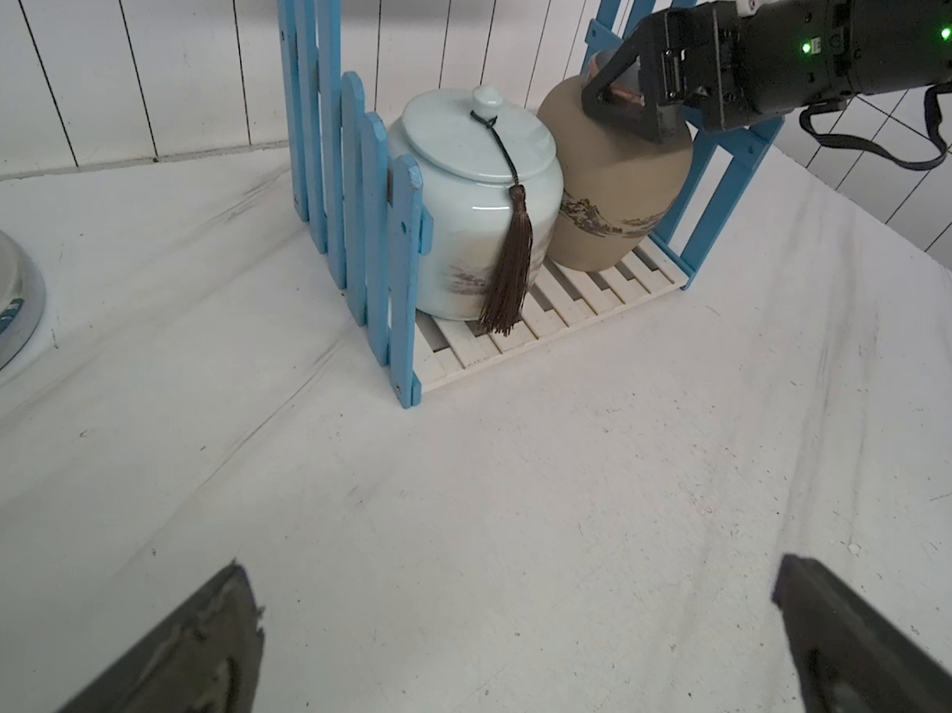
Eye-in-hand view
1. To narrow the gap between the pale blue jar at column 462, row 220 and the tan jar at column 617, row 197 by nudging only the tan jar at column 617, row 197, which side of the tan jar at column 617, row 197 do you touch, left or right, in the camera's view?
Right
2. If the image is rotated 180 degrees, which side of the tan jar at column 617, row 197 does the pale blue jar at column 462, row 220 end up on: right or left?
Right
